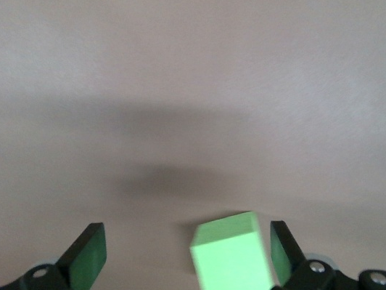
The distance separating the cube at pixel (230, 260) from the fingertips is 10.2 cm.
